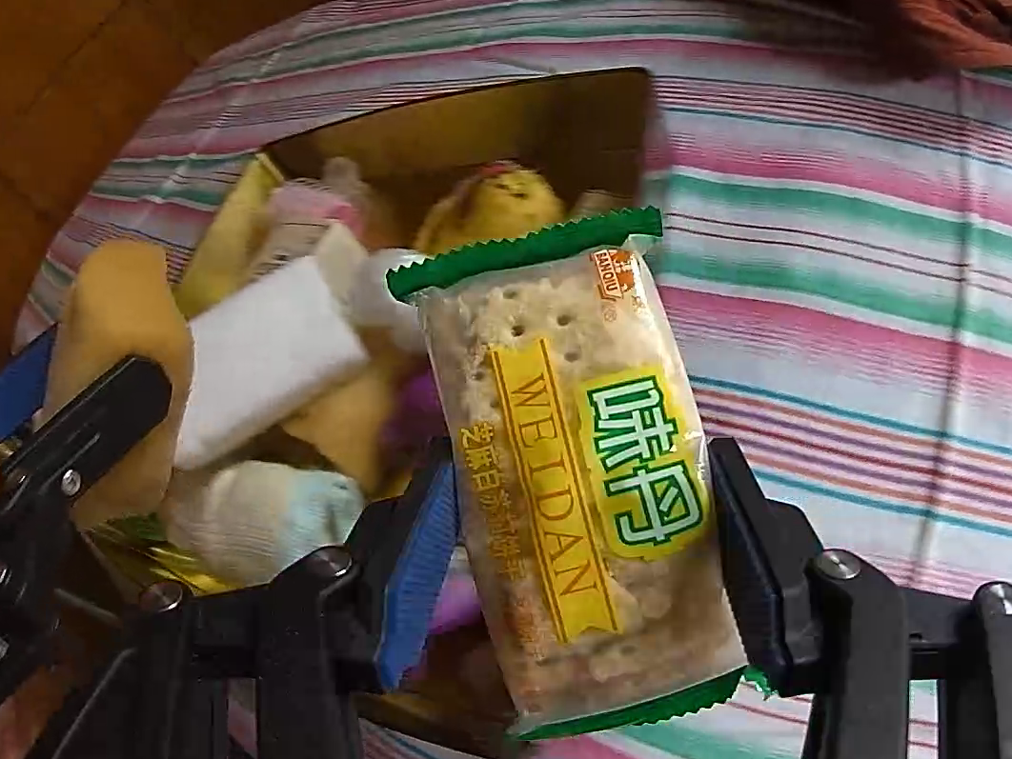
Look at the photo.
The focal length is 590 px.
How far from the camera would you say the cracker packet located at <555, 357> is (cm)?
11.3 cm
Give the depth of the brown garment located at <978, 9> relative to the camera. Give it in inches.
9.8 in
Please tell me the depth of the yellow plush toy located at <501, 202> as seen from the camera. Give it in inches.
9.5 in
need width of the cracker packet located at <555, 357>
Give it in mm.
46 mm
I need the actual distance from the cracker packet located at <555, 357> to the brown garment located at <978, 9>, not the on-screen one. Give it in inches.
12.7 in
